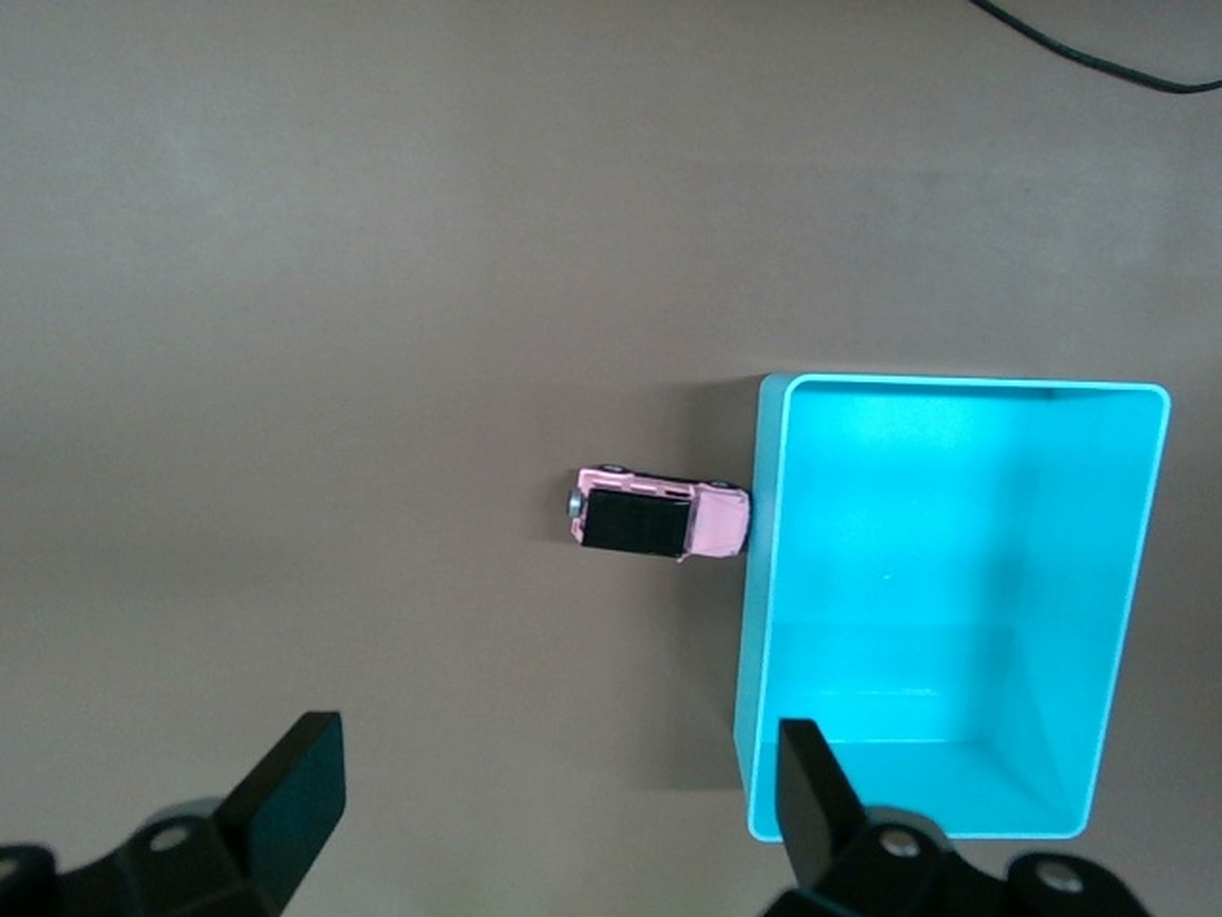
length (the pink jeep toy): 13 cm
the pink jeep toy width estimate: 5 cm
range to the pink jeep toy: 51 cm
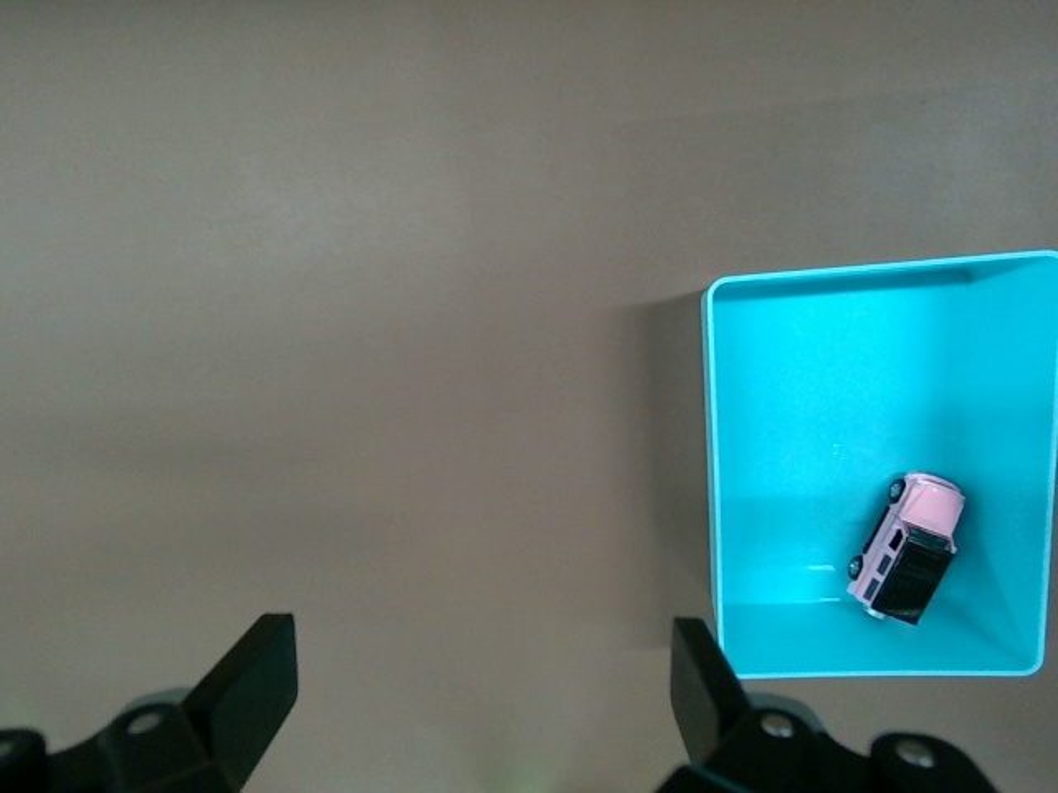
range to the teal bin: 56 cm
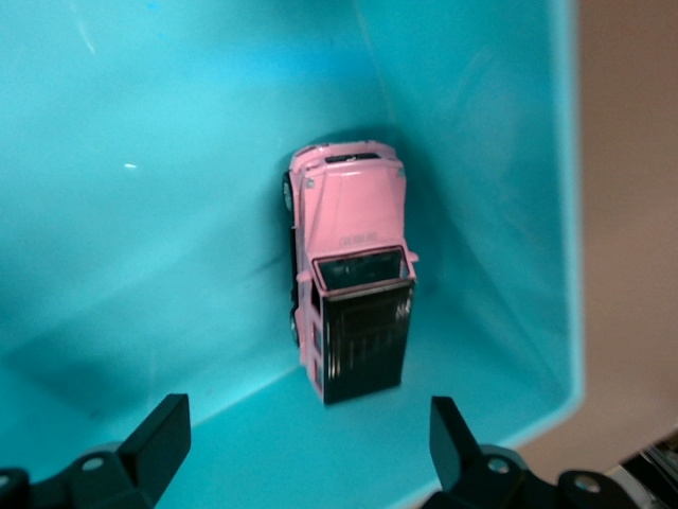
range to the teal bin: 17 cm
